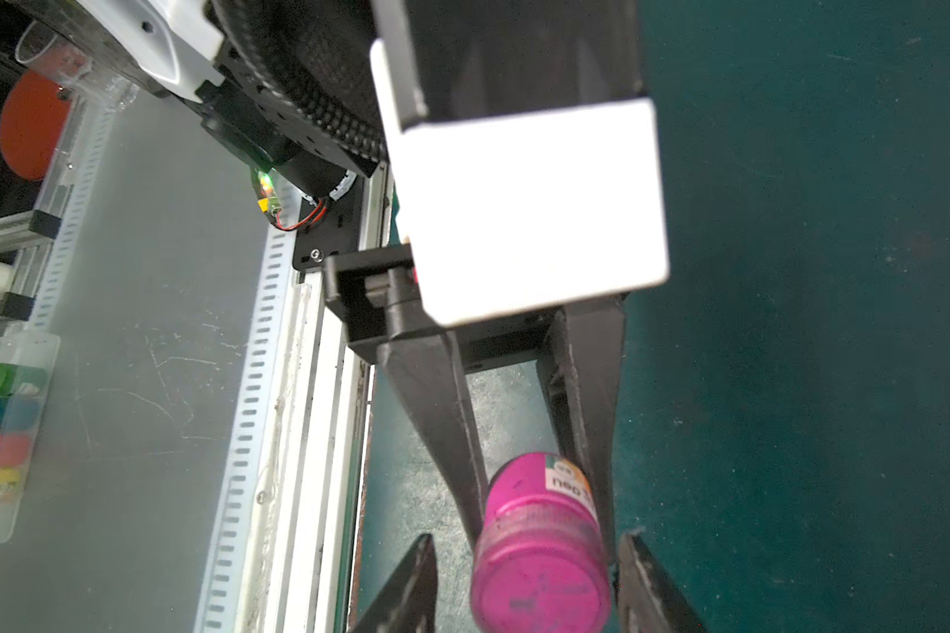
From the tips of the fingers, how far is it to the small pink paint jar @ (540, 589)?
0.9 centimeters

